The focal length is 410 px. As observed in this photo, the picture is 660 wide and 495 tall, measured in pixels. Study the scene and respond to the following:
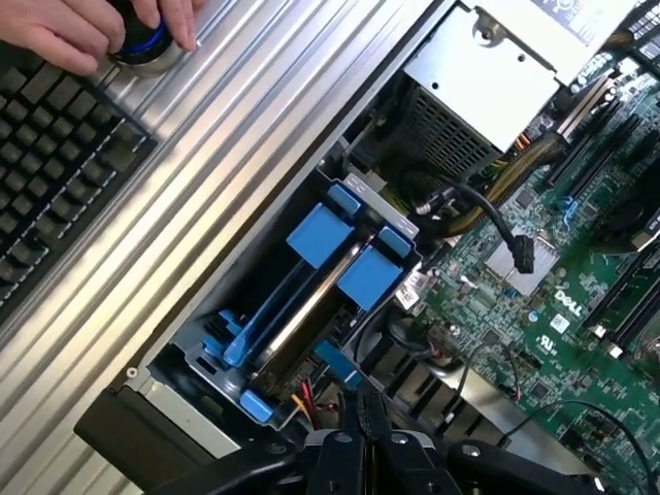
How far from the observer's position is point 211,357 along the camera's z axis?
22.3cm

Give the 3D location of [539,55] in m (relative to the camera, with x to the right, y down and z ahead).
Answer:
(0.100, -0.094, 0.190)

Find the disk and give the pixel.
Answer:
(306, 312)

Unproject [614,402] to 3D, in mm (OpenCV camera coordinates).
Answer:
(237, 125, 333)

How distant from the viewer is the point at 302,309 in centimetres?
20.6

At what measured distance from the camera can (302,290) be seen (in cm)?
21.5

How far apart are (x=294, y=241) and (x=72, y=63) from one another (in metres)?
0.23

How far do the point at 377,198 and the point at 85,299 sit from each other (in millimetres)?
299

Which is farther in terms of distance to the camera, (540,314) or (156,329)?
(540,314)

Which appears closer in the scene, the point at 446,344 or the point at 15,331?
the point at 446,344

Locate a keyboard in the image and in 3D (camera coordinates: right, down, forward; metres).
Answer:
(52,144), at (-0.226, -0.087, 0.327)

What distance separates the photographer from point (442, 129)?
0.695 feet

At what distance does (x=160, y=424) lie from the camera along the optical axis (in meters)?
0.18

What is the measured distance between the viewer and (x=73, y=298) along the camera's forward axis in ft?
1.18

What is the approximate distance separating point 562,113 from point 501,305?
167 mm

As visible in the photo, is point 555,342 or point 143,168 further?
point 143,168

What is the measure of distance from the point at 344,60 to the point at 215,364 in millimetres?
288

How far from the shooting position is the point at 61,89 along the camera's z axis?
330mm

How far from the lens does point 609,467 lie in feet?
1.08
